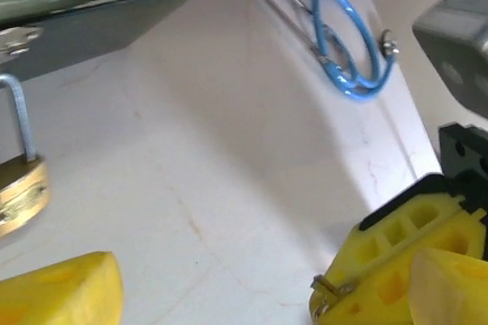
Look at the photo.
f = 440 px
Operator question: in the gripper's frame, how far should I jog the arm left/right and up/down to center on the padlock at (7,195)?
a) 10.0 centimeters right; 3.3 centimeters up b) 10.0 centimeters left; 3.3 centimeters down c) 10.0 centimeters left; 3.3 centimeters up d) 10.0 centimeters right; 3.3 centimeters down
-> b
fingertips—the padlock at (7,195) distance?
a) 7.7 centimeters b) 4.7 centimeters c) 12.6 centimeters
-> c
